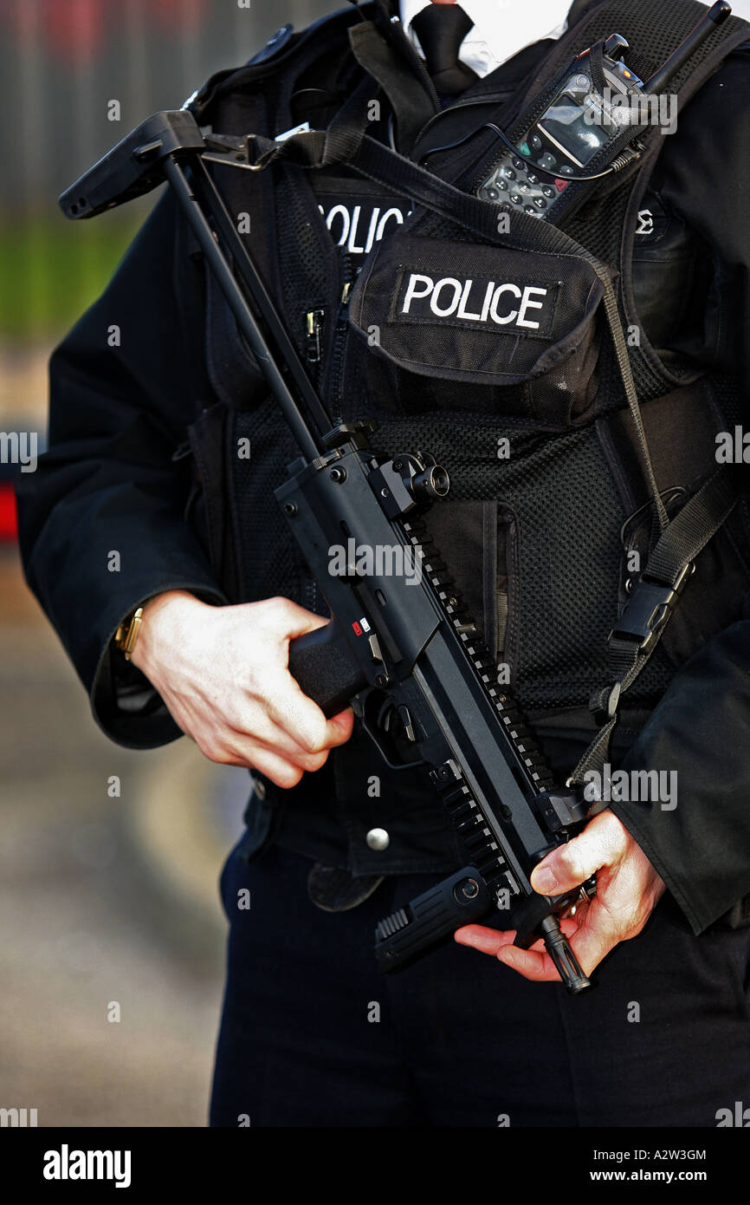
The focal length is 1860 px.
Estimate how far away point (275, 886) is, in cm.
128.8
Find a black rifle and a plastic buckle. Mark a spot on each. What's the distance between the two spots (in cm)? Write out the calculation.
Black rifle: at (379, 610), depth ≈ 122.6 cm
Plastic buckle: at (649, 610), depth ≈ 114.1 cm
Difference across the image ≈ 16.6 cm
Depth difference = 122.6 - 114.1 = 8.5 cm
Straight-line distance = sqrt(difference across the image^2 + depth difference^2) = sqrt(16.6^2 + 8.5^2) = 18.6 cm
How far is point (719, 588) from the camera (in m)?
1.183
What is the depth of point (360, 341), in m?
1.202
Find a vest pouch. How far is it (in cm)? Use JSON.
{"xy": [484, 327], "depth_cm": 116.8}
